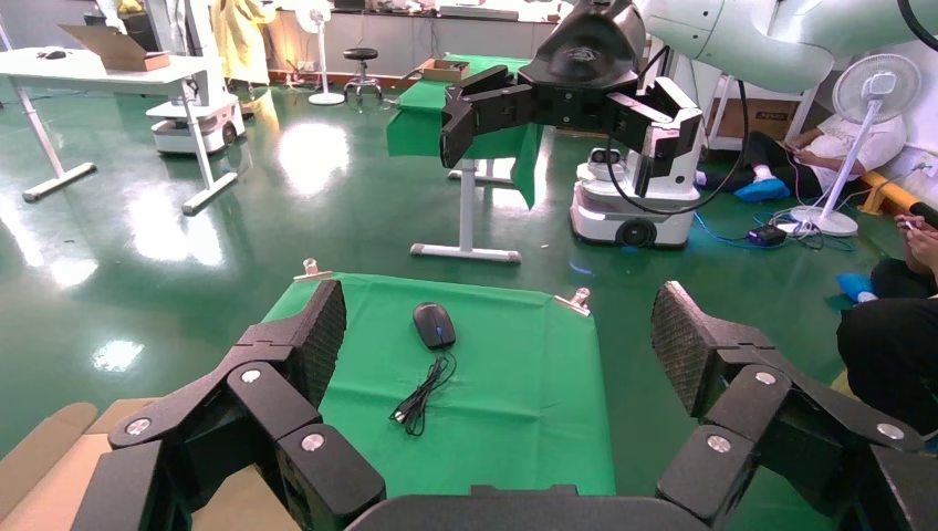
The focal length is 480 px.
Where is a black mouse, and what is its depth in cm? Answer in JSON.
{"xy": [435, 325], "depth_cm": 80.8}
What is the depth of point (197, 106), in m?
3.395
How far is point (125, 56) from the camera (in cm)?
243.6
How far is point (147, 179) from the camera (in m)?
3.103
